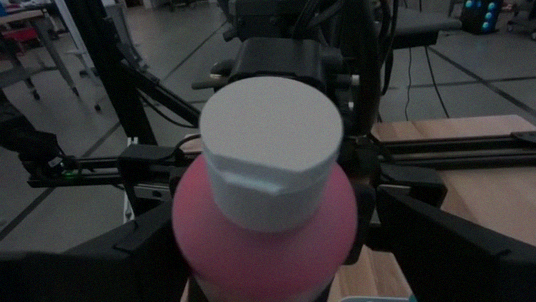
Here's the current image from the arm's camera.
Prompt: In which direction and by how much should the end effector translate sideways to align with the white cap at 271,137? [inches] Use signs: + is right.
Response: -0.4

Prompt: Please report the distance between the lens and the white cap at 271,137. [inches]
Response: 1.9

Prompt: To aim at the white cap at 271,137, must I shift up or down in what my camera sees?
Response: up

